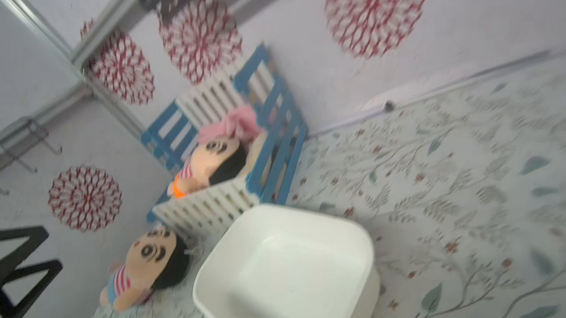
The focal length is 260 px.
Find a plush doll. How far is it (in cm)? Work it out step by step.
Location: (158, 260)
Edges: (101, 291), (185, 245)
Span in pixels = √((185 − 101)² + (291 − 245)²) = 96 px
Physical span ≈ 18.3 cm
Distance = focal length × physical span ÷ span in pixels = 260 × 18.3 ÷ 96 = 49.6 cm
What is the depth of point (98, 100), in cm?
78.2
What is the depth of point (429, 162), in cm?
37.4
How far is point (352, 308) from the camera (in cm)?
22.8
